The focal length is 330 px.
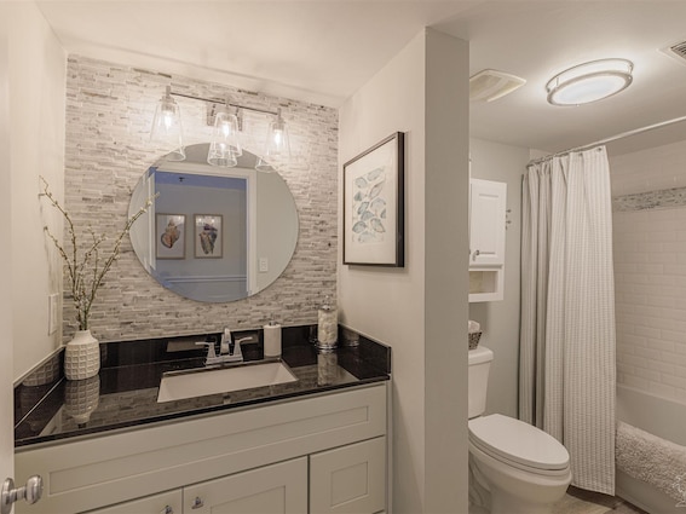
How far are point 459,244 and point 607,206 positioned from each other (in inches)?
53.8

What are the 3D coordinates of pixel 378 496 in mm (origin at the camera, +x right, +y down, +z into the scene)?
(144, 967, 1345)

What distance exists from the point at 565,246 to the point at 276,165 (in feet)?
6.18

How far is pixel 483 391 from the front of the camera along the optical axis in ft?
6.50

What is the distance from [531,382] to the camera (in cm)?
232

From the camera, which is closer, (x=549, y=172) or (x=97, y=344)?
(x=97, y=344)

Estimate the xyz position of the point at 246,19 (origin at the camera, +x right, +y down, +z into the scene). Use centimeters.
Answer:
(-35, -85, 121)

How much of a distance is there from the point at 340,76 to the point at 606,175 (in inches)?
67.1

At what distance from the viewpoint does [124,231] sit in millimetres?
1506

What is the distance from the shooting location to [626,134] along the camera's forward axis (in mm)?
1830

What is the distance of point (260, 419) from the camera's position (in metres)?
1.15

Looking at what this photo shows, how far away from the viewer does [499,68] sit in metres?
1.47

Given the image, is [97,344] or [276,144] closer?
[97,344]

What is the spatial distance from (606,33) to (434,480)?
5.91ft

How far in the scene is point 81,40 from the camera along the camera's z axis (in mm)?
1339

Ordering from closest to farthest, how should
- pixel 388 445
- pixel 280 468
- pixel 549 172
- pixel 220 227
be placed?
pixel 280 468 < pixel 388 445 < pixel 220 227 < pixel 549 172

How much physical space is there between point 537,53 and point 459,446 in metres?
1.62

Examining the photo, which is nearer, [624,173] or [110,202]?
[110,202]

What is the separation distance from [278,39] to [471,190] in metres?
1.30

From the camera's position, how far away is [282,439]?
118 centimetres

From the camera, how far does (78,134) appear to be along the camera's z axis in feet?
4.71

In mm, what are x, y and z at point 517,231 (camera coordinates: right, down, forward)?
(1307, -190, 2459)

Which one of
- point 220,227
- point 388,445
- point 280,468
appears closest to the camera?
point 280,468
